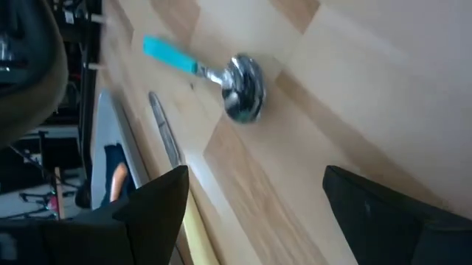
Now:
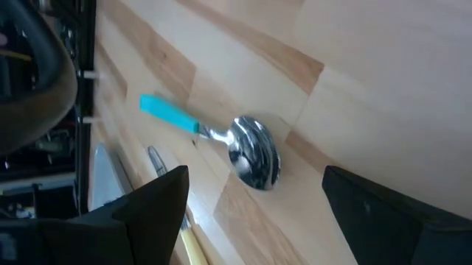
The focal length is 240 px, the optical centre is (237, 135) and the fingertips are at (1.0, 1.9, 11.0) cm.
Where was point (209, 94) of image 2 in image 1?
[210, 35]
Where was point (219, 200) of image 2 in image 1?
[209, 140]
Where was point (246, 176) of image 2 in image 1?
[234, 107]
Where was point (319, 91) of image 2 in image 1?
[314, 30]
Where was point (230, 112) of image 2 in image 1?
[228, 52]
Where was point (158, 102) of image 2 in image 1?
[161, 45]
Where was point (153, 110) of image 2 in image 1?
[155, 52]
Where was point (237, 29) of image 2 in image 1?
out of view
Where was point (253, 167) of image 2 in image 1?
[240, 101]
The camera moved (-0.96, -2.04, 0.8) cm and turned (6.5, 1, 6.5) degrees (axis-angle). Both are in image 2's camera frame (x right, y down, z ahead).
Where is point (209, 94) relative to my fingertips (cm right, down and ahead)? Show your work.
In image 1: (210, 35)
Lens distortion: small
With the camera's turn undone = (210, 35) rotated by (-6.5, -1, -6.5) degrees = (198, 69)
Parallax in y = 69 − 94 = -25 px
Pixels from centre = 69 − 135 = -66 px
Depth = (focal length × move down − pixels from centre × move ahead) ÷ parallax = (240 × (-2.04) − (-66) × 0.8) ÷ (-25) = (-489.6 − (-52.8)) ÷ (-25) = -436.8 ÷ (-25) = 17.5 cm
Right of the camera = (x − centre x) × depth ÷ focal length = (209 − 237) × 17.5 ÷ 240 = -2.0 cm
Down from the camera = (y − centre y) × depth ÷ focal length = (94 − 135) × 17.5 ÷ 240 = -3.0 cm
Offset = (right, down, depth) − fingertips = (-2.0, -3.0, 17.5) − (1.0, 1.9, 11.0) = (-3.0, -4.9, 6.5) cm
Between the fingers? no
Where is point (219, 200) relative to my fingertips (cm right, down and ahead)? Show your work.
In image 1: (209, 140)
Lens distortion: small
With the camera's turn undone = (209, 140) rotated by (-6.5, -1, -6.5) degrees = (207, 171)
Parallax in y = 171 − 200 = -29 px
Pixels from centre = 171 − 135 = 36 px
Depth = (focal length × move down − pixels from centre × move ahead) ÷ parallax = (240 × (-2.04) − 36 × 0.8) ÷ (-29) = (-489.6 − 28.8) ÷ (-29) = -518.4 ÷ (-29) = 17.9 cm
Right of the camera = (x − centre x) × depth ÷ focal length = (219 − 237) × 17.9 ÷ 240 = -1.3 cm
Down from the camera = (y − centre y) × depth ÷ focal length = (200 − 135) × 17.9 ÷ 240 = 4.8 cm
Offset = (right, down, depth) − fingertips = (-1.3, 4.8, 17.9) − (1.0, 1.9, 11.0) = (-2.3, 2.9, 6.9) cm
Between the fingers? no
